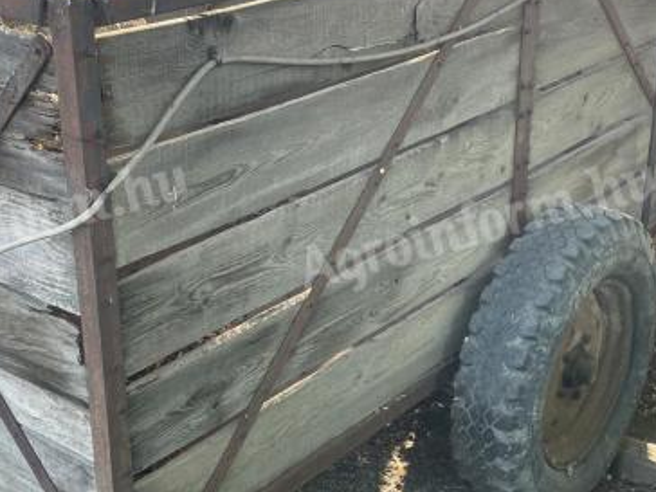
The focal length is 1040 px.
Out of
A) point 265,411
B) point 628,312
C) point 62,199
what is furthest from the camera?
point 628,312

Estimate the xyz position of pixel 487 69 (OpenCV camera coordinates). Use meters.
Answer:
(0.41, -0.46, 2.71)

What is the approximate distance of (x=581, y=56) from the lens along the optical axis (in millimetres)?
3115

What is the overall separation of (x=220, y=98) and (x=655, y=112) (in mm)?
2172

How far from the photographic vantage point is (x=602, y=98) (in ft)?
10.8

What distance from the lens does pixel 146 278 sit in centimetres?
185

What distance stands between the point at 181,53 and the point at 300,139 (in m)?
0.41

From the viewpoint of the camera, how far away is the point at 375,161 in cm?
239

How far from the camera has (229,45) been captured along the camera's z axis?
6.19 ft

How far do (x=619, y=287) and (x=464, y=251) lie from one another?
2.26ft

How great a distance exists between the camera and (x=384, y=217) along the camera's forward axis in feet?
8.14

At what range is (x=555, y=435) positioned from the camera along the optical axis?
327 cm

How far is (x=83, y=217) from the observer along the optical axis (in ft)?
5.51

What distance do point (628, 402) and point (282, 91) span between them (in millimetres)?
1875

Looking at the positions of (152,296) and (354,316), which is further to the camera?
(354,316)

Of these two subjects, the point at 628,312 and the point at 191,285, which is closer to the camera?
the point at 191,285

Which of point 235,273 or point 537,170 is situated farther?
point 537,170

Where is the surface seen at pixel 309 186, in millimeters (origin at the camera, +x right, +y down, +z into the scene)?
(-42, -127, 2203)

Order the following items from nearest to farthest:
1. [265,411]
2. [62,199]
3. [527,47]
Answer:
[62,199], [265,411], [527,47]

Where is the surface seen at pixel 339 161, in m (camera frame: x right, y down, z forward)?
(0.02, -0.19, 2.27)

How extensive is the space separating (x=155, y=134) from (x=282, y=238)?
497mm

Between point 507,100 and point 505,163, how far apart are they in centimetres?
18

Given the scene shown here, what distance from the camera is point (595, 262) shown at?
291cm
